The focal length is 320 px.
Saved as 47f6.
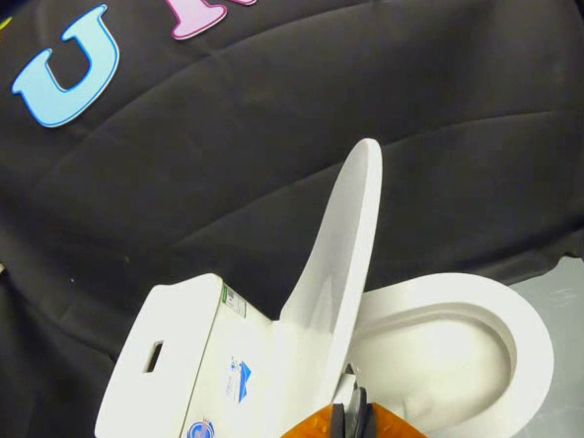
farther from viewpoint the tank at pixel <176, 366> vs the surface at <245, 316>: surface at <245, 316>
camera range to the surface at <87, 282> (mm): 882
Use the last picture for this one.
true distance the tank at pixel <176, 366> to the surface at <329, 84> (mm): 637
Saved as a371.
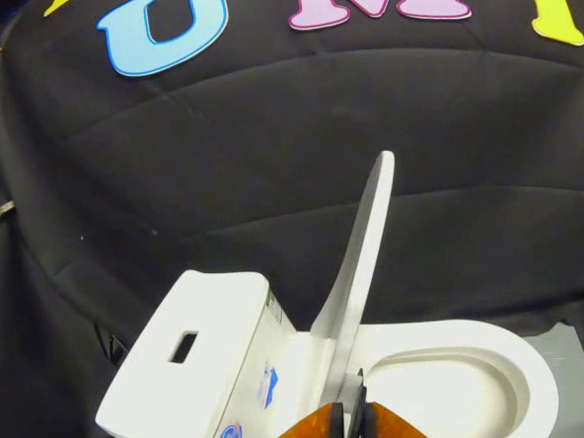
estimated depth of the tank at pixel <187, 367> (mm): 387
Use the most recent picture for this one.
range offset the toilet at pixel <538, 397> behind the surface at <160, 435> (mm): 52
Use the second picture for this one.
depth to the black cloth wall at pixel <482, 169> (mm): 646
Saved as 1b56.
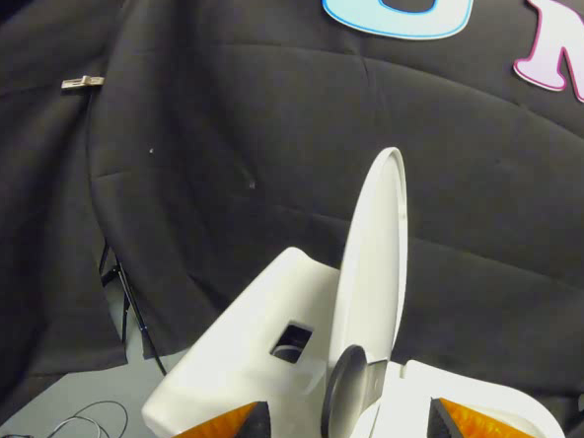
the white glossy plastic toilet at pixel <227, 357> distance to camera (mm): 312
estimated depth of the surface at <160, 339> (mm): 1063
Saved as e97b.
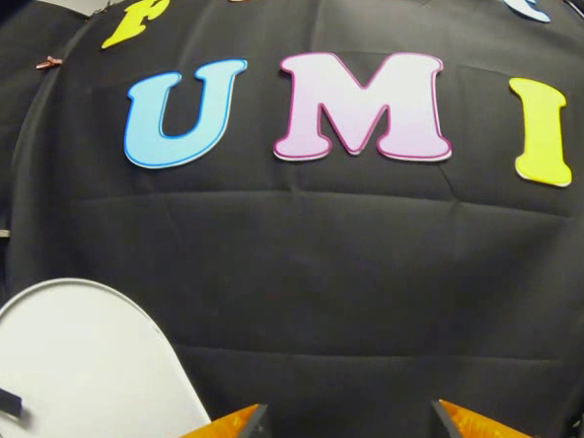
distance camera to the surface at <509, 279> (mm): 572
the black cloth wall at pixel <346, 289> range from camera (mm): 643
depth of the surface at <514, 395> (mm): 546
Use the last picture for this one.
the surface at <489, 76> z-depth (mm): 592
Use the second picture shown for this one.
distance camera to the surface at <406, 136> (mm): 642
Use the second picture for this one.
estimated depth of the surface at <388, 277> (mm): 827
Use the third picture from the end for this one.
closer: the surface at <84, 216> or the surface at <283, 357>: surface at <283, 357>
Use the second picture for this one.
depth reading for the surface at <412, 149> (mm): 654
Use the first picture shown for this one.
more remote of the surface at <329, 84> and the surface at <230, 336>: surface at <329, 84>
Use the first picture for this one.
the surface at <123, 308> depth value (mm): 945
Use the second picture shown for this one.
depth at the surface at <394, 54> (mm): 556
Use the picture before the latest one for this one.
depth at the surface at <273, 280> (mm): 465
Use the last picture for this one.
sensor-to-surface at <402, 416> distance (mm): 602
